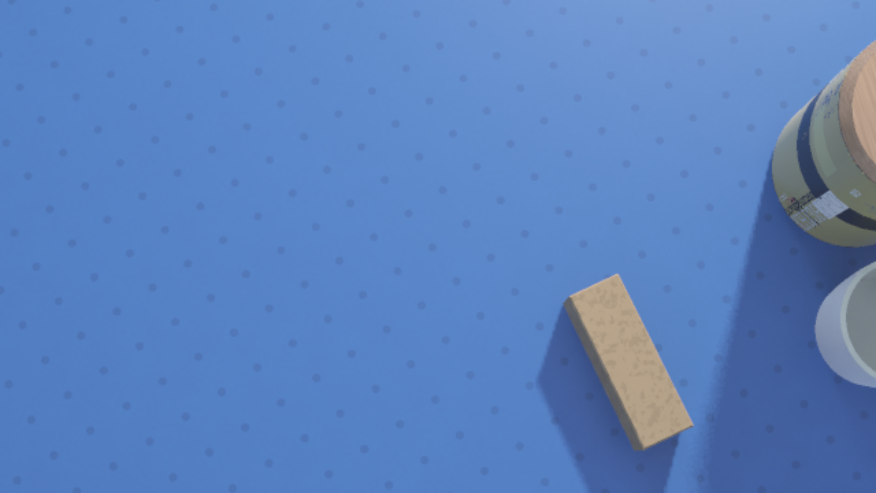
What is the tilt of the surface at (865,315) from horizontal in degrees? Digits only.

0

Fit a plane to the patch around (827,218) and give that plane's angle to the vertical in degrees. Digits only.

0

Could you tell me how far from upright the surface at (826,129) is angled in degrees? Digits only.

0

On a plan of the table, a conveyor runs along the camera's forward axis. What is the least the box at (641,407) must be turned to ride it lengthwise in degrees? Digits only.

24

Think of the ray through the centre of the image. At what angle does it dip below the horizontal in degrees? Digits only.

81

